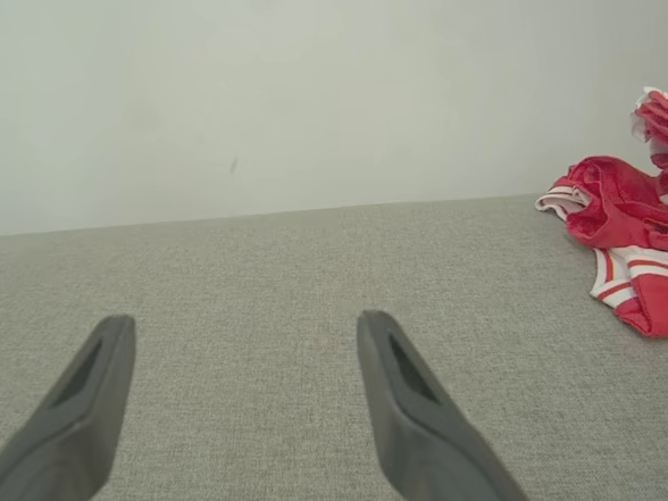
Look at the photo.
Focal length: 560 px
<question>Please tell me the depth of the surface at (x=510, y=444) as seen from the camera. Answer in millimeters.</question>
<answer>223 mm.</answer>
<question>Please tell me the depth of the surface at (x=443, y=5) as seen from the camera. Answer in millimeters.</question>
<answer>581 mm.</answer>
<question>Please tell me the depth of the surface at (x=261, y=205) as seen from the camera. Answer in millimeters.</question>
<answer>655 mm.</answer>
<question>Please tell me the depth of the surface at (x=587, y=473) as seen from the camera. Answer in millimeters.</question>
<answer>212 mm.</answer>
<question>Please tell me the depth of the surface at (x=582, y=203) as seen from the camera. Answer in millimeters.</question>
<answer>428 mm.</answer>
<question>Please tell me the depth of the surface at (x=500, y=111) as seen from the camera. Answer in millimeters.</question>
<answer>622 mm.</answer>
